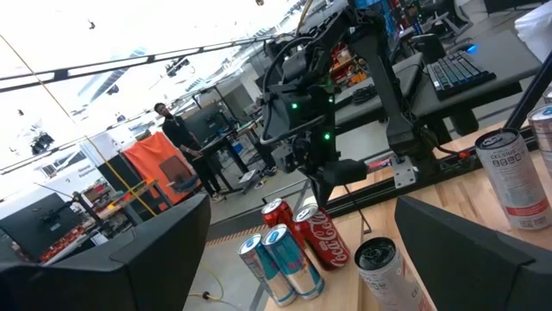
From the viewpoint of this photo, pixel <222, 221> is 3.93 meters away.
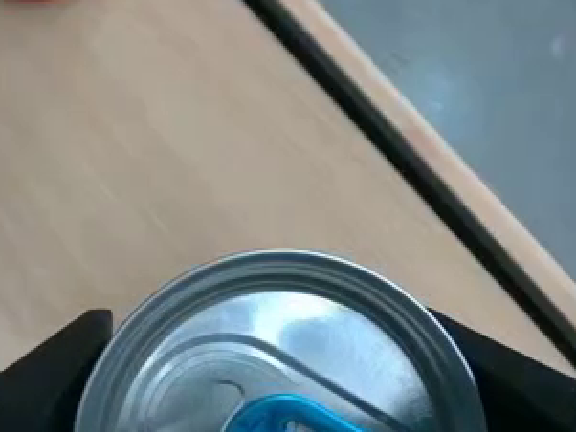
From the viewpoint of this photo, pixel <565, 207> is 1.22 meters away.
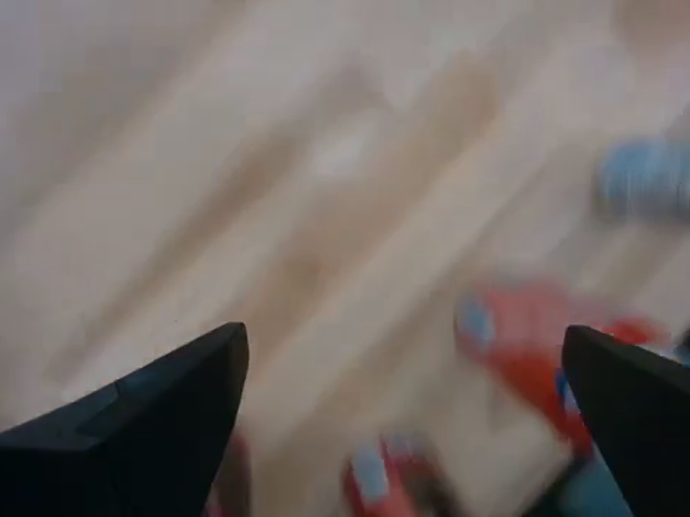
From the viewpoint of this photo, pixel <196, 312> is 0.26 meters away.
